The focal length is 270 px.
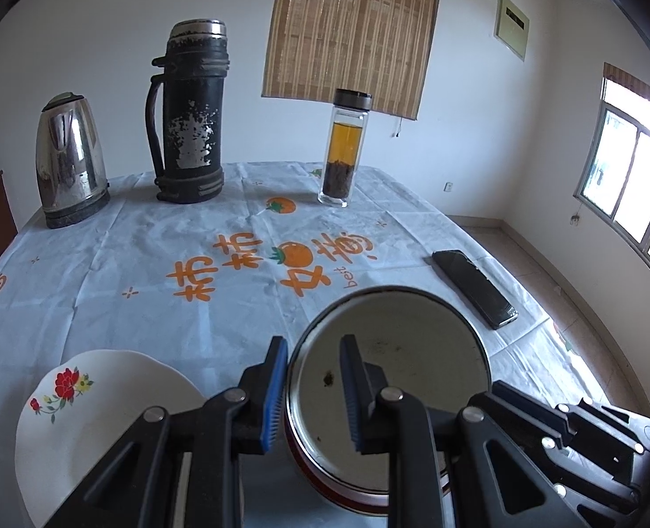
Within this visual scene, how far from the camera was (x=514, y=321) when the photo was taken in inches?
12.54

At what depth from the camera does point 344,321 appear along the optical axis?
148 millimetres

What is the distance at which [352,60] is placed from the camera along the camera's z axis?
1427 millimetres

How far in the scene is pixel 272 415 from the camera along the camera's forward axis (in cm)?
7.4

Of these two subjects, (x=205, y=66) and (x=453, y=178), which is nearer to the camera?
(x=205, y=66)

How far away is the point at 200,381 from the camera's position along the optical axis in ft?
0.620

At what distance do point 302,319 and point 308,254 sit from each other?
111mm

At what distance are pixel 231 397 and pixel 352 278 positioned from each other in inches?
10.38

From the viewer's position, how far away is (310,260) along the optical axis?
347 mm

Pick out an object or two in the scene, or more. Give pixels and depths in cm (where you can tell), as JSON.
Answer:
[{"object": "glass tea bottle", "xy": [344, 150]}, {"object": "red-rimmed dish", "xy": [335, 494], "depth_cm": 9.9}, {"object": "steel kettle", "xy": [69, 159]}, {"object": "worn black thermos", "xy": [190, 120], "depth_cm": 34.4}, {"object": "white enamel bowl", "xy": [410, 371], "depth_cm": 15.1}, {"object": "black phone", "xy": [476, 287], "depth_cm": 35.4}]

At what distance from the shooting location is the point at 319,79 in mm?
1466

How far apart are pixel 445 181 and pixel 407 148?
567 millimetres

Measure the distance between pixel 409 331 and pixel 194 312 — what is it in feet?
0.667

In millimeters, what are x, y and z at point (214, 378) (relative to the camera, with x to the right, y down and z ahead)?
(-90, 94, 195)

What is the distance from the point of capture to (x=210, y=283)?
280 mm

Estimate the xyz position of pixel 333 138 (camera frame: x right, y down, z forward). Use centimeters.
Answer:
(1.7, -22.0, 43.7)

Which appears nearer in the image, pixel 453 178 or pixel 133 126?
pixel 133 126

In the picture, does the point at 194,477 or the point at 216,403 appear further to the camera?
the point at 216,403
